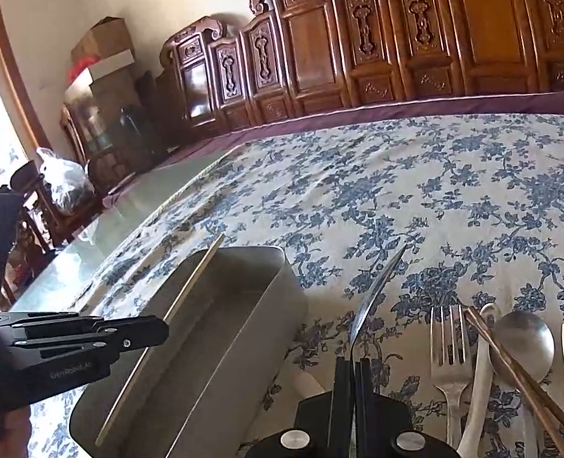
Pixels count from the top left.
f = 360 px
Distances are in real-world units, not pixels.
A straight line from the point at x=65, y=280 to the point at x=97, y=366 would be 59.8 cm long.
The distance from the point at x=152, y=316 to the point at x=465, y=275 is 24.2 cm.
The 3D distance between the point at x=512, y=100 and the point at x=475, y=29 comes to 30.9 cm.
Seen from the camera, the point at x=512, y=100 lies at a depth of 87.9 cm.
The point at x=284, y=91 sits 149.6 cm from the camera.
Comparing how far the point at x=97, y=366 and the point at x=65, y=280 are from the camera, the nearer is the point at x=97, y=366.
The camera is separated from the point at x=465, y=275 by 25.5 cm.
